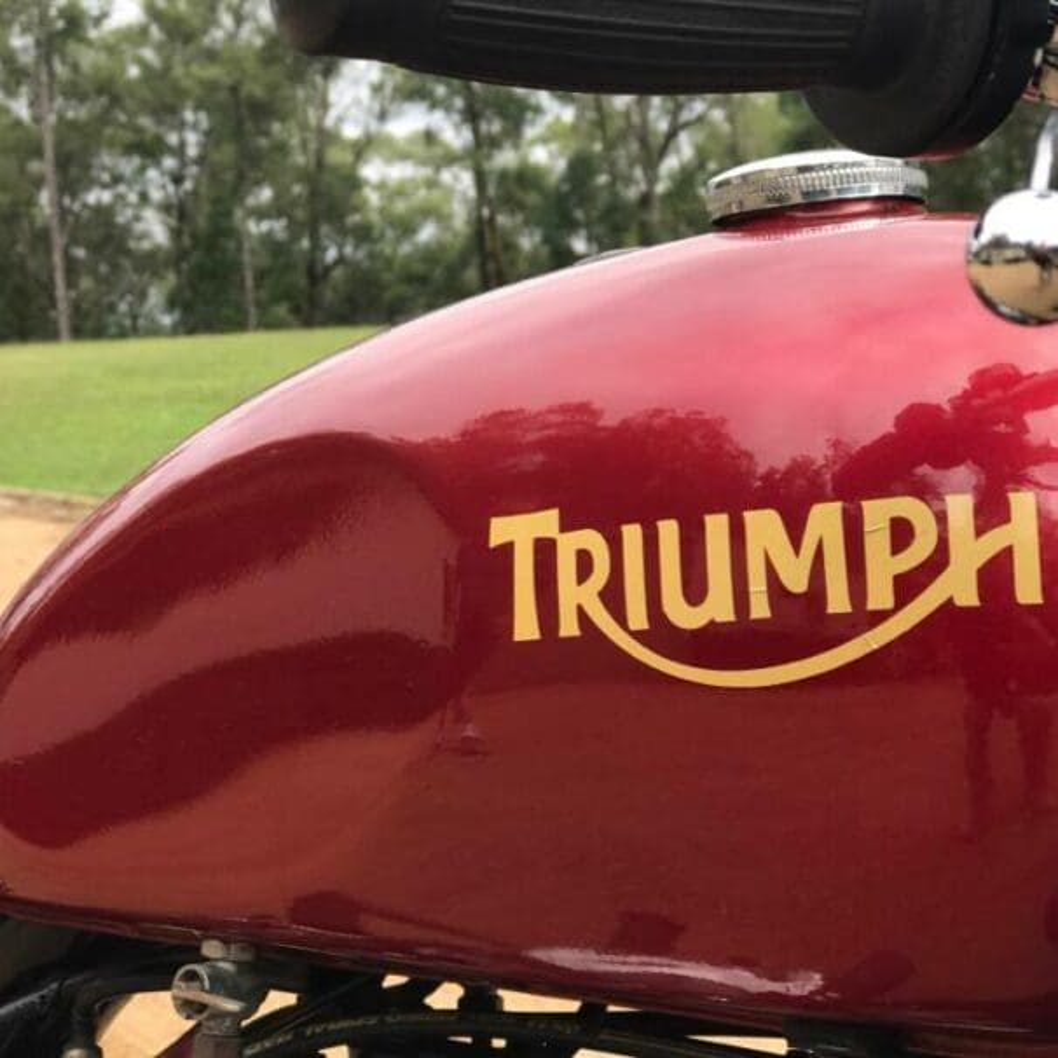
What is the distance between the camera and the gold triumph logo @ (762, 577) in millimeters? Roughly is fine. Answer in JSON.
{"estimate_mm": 759}
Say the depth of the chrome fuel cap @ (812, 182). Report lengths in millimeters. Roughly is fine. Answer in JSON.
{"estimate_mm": 856}
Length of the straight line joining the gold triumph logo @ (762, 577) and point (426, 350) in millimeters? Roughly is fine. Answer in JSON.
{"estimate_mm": 158}
